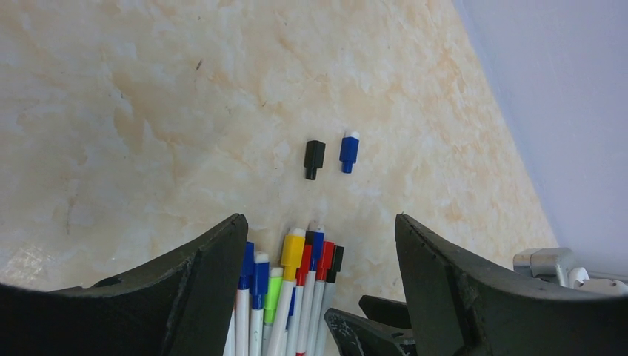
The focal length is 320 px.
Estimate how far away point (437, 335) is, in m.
0.094
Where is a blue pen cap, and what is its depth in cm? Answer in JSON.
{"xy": [260, 277], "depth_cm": 23.6}
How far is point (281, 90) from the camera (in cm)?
27.0
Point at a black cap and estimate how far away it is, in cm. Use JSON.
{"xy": [315, 148], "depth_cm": 27.6}
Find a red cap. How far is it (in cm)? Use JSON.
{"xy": [323, 266], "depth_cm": 27.7}
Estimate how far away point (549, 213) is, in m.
0.717
